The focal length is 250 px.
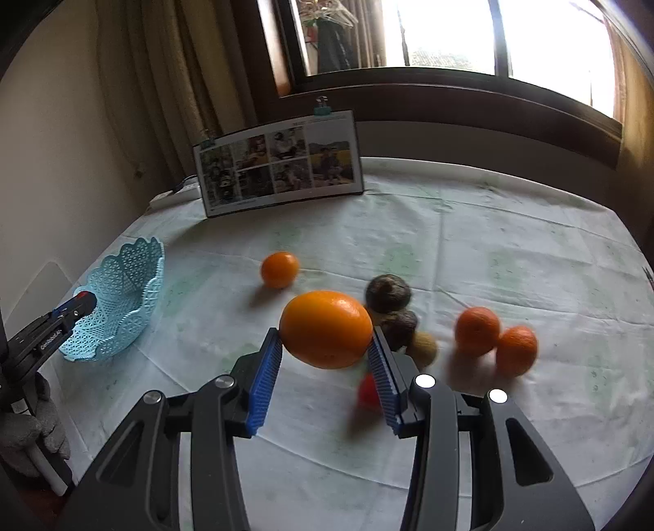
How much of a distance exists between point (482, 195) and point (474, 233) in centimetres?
12.1

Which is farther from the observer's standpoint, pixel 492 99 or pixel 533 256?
pixel 492 99

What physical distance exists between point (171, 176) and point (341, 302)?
107.3cm

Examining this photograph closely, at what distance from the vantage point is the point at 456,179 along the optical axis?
15.23 inches

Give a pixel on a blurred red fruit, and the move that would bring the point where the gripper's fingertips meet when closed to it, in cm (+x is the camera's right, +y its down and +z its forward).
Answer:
[368,391], offset (2.7, 4.4, 2.1)

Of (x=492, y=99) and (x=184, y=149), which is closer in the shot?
(x=492, y=99)

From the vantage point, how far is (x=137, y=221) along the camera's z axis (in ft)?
1.762

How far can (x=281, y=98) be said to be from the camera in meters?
0.700

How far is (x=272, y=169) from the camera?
1.295 feet

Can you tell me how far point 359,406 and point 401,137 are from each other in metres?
0.705

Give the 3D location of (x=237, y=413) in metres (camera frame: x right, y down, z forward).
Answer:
(-0.027, 0.044, 0.064)

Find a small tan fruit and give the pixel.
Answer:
[423, 347]

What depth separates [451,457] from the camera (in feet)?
0.141

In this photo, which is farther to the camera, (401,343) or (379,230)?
(379,230)

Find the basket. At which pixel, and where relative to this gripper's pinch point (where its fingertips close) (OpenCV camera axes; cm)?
(119, 298), offset (-32.7, 0.9, 16.9)

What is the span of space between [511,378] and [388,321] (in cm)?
11.7

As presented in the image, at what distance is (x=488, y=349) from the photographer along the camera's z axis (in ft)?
0.504

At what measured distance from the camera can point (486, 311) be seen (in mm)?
161

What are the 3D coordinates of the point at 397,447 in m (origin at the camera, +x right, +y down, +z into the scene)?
(0.049, 0.121, 0.134)

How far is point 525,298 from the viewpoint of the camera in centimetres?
19.5
